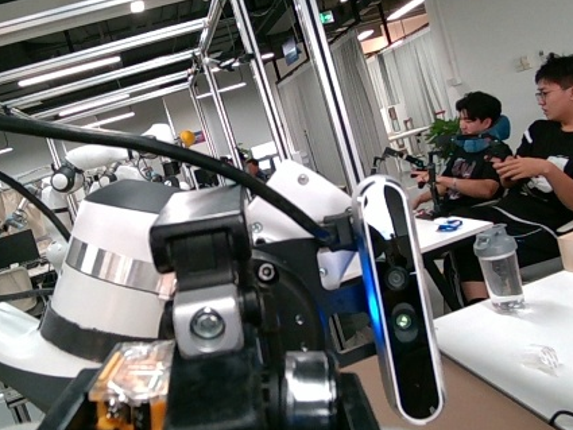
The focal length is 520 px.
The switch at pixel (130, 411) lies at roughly 0.155 meters from the camera.
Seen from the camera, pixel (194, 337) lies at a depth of 0.175 meters.
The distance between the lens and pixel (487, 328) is 1.217 meters.
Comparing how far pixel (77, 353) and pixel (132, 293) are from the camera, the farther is pixel (132, 293).
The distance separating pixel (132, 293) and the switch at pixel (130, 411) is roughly 0.243 meters.
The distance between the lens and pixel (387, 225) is 0.262 meters.
